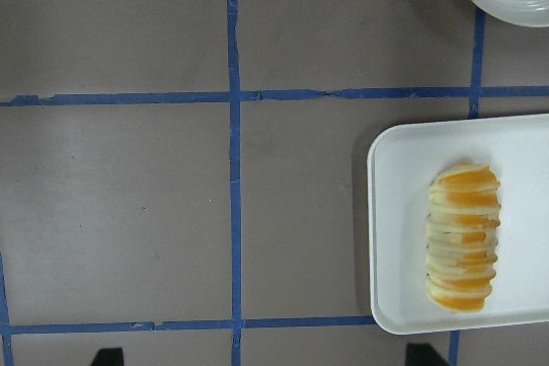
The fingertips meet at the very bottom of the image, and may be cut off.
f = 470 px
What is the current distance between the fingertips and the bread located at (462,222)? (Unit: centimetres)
35.6
